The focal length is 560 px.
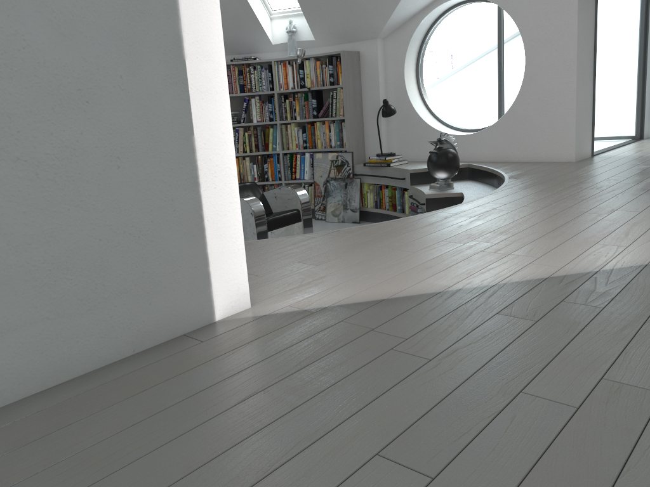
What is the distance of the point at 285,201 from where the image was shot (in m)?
5.66

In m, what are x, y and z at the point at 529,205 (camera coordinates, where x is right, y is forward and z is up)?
(1.30, 3.58, 0.14)

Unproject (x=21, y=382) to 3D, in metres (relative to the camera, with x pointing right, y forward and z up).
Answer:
(-0.79, 1.47, -0.41)

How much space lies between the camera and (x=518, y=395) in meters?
1.31

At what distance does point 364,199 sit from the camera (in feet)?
22.8

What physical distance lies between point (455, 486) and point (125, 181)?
119 centimetres

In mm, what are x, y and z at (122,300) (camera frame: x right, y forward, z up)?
(-598, 1660, -219)

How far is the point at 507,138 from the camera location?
6023mm

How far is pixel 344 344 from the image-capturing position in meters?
1.67

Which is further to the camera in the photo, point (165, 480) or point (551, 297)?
point (551, 297)

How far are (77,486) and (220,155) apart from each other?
110 cm

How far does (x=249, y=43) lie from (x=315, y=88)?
108cm

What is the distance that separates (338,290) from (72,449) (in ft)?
3.76

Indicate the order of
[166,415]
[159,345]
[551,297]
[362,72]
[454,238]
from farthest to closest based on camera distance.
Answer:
[362,72] → [454,238] → [551,297] → [159,345] → [166,415]

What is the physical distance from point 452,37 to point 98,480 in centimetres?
3767

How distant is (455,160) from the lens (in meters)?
5.44

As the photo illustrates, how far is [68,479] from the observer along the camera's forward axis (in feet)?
3.67

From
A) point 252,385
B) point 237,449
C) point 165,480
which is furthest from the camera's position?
point 252,385

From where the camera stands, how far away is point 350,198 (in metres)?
6.88

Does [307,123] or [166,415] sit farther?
[307,123]

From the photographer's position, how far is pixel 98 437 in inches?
49.7

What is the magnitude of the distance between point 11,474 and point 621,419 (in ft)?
4.16

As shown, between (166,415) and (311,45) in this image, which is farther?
(311,45)
